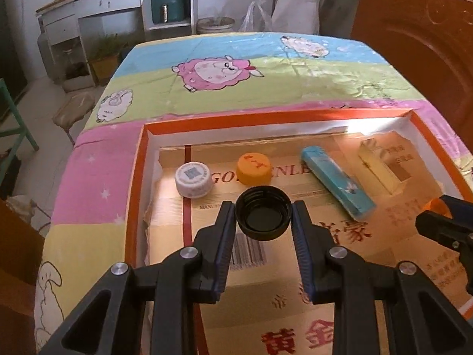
To drag the orange-rimmed tray located at (x=136, y=186) toward the middle of the image, which side of it do you hold, right or left? -> right
Laying a cloth over one half of the frame, left or right, which half leaves the blue box located at (x=337, y=181) uncovered? -> left
